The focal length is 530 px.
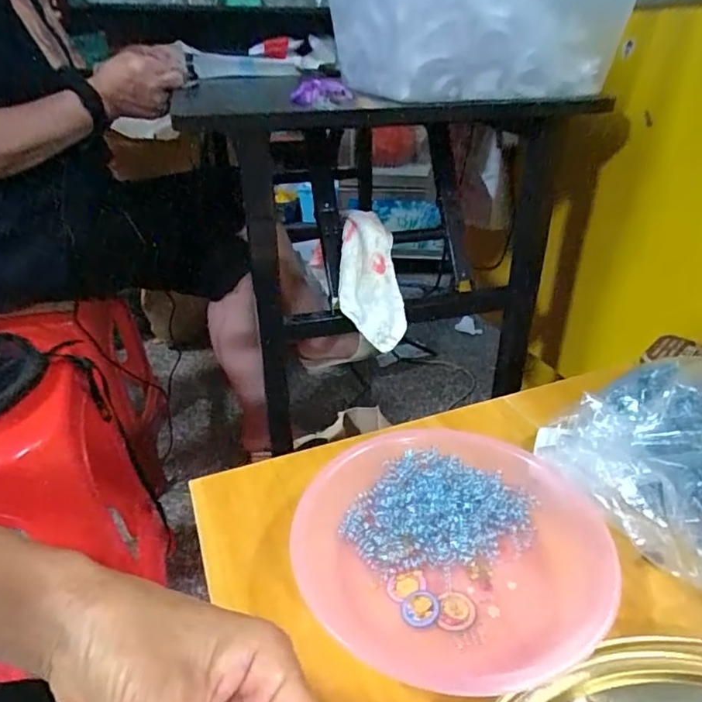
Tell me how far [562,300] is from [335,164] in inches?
29.64

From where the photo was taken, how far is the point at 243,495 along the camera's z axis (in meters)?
0.418

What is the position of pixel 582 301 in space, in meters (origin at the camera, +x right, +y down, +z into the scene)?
(0.386, -0.083, 0.882)

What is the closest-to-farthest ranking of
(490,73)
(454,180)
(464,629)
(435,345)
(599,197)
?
(464,629) < (490,73) < (599,197) < (454,180) < (435,345)

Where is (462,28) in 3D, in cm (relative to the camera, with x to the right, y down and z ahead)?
(11.9, -34.5, 56.3)

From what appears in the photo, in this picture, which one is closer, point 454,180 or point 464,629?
point 464,629

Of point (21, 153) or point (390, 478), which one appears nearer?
point (390, 478)

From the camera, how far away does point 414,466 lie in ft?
1.312

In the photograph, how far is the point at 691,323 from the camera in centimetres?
81.9

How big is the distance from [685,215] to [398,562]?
662mm

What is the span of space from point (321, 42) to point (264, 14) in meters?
0.475

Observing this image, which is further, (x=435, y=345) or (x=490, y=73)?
(x=435, y=345)

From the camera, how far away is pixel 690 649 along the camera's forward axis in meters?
0.290

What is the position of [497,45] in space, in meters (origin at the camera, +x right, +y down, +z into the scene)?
(0.154, -0.322, 0.555)

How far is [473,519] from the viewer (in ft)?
1.211

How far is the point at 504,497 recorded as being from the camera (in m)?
0.378

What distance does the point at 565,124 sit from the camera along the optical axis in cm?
68.1

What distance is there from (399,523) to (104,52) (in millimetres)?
1438

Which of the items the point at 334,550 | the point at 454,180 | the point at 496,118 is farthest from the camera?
the point at 454,180

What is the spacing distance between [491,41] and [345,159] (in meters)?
0.933

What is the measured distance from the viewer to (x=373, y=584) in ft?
1.106

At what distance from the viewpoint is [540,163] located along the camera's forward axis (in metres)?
0.783

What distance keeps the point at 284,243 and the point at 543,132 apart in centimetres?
50.8
